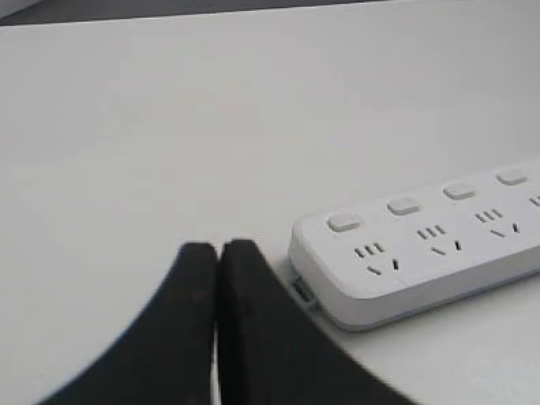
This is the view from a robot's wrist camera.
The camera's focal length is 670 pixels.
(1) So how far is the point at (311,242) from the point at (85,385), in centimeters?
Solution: 30.6 centimeters
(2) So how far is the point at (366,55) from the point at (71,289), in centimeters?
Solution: 38.9 centimeters
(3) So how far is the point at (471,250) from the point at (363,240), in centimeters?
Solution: 5.9 centimeters
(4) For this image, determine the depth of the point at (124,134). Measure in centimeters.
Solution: 50.7 centimeters
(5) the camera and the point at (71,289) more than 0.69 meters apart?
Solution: no
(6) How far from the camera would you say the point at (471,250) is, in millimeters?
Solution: 387 millimeters
